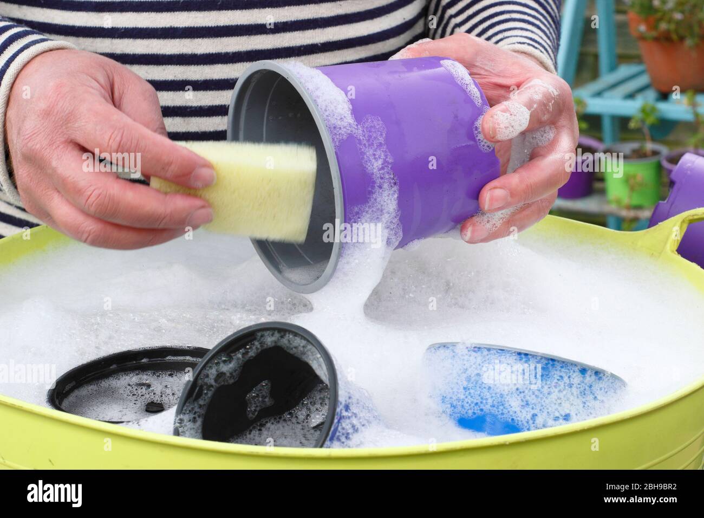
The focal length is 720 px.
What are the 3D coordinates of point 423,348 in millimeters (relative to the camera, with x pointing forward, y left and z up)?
(752, -75, -93)

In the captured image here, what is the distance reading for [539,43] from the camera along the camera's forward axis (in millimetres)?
1022

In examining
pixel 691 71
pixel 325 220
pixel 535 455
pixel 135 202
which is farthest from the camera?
pixel 691 71

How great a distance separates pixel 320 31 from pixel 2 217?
0.52 metres

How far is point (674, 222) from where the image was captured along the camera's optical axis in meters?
0.83

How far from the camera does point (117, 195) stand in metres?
0.66

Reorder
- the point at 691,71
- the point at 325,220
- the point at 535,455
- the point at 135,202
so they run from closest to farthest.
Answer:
the point at 535,455
the point at 135,202
the point at 325,220
the point at 691,71

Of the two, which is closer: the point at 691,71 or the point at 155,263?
the point at 155,263

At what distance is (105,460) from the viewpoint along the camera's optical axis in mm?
522

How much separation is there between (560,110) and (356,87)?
0.97 ft

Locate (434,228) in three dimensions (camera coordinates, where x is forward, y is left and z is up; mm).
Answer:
(766, -88, 32)

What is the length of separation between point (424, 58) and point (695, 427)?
457 millimetres

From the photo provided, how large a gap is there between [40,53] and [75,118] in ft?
0.46

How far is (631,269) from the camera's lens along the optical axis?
91cm

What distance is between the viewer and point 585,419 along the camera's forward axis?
646 mm

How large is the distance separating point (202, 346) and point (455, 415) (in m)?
0.30

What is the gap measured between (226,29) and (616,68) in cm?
215

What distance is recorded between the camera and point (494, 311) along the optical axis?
88 cm

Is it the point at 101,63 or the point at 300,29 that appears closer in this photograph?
the point at 101,63

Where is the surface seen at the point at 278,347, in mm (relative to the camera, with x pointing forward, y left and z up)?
(613, 63, -76)

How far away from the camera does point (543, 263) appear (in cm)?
93

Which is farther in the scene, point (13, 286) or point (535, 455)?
point (13, 286)
